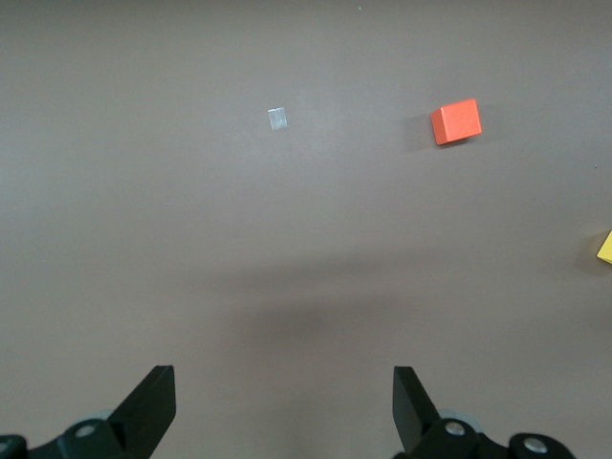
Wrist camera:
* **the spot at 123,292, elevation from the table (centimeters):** 0.0
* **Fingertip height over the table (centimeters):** 41.9
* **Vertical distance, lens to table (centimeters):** 57.4
